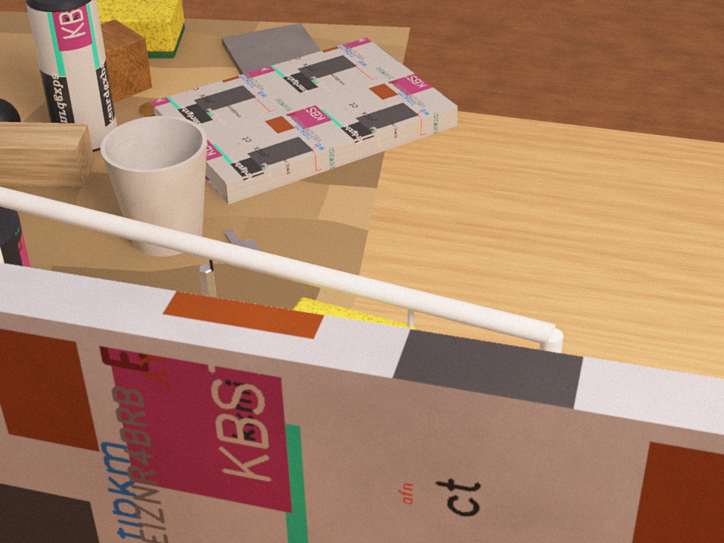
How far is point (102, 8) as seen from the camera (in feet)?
3.727

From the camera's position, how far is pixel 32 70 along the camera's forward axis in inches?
44.34

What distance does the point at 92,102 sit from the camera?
3.224ft

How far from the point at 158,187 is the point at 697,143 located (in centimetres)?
44.8

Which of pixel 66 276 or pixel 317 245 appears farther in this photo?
pixel 317 245

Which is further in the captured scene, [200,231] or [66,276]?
[200,231]

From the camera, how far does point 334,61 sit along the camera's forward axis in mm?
1088

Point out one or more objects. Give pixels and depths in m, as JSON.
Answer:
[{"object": "book", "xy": [308, 117], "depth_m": 1.013}, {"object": "tile", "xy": [269, 47], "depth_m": 1.137}]

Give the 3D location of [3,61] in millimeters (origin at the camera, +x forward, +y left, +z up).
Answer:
(1140, 334, 195)

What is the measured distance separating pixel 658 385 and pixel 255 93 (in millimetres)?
775

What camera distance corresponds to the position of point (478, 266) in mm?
881

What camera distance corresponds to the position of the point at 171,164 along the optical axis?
914 millimetres

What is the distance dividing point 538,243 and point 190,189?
0.257m

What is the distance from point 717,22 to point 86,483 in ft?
8.019

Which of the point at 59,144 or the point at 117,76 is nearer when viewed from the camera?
the point at 59,144

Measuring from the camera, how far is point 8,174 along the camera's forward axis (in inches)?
38.10

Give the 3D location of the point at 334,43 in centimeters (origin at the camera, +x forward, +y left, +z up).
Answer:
(115.6, 2.6, 21.5)

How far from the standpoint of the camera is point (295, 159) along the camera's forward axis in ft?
3.156
